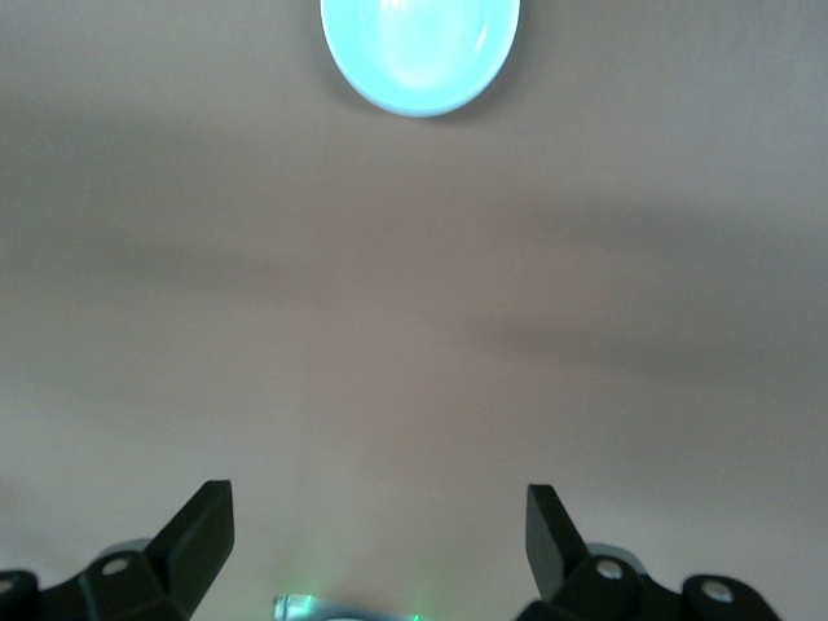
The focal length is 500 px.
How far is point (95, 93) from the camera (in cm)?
37.6
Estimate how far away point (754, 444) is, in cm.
46.3
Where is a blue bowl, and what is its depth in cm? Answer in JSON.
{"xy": [421, 53], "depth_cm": 34.5}
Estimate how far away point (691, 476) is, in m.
0.48
